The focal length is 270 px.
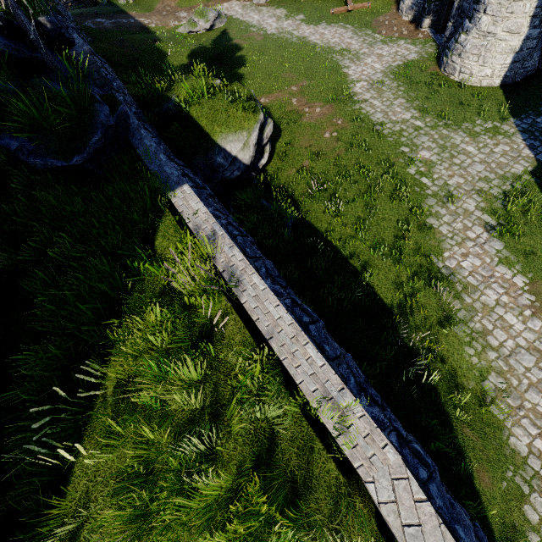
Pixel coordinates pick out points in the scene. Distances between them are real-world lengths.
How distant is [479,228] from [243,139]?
920 cm

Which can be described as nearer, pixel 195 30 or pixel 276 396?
pixel 276 396

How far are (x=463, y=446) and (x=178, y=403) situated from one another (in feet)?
22.9

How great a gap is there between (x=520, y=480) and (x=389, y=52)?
2141cm

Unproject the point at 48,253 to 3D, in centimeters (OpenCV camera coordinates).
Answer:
(-459, -36, 559)

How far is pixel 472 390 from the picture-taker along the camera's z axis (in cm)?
742

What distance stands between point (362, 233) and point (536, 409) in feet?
23.0

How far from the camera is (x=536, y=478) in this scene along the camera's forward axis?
633 cm

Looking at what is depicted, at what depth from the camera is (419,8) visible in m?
17.7

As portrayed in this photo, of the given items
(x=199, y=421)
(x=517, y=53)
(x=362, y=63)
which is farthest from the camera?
(x=362, y=63)

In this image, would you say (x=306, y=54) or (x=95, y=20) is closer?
(x=306, y=54)

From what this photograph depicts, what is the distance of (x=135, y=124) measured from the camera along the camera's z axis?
7828mm

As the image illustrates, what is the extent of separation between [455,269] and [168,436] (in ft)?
32.0

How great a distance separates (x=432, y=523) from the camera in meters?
2.81

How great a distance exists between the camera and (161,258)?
5297mm

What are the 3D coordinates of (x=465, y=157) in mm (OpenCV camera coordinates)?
(8349, -4856, 11641)

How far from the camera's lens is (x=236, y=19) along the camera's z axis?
77.7 feet

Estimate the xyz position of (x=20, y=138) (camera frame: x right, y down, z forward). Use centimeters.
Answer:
(-528, -280, 572)

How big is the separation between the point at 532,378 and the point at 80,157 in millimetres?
12437

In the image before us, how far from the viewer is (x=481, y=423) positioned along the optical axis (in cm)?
695

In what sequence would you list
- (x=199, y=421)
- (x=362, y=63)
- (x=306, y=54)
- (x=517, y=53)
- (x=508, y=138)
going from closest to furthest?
(x=199, y=421), (x=508, y=138), (x=517, y=53), (x=362, y=63), (x=306, y=54)

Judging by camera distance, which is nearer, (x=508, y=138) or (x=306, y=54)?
(x=508, y=138)

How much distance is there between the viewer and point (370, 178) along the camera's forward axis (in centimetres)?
1193
